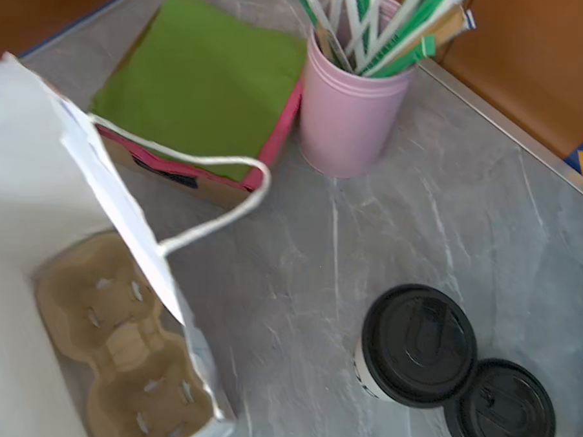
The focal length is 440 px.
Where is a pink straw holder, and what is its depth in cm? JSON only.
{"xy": [345, 119], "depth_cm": 43.2}
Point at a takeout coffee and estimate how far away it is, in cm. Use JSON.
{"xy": [416, 344], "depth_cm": 32.7}
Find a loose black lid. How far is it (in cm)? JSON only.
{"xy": [500, 412], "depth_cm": 38.6}
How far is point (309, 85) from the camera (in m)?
0.439
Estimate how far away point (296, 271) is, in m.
0.475
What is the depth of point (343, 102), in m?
0.412
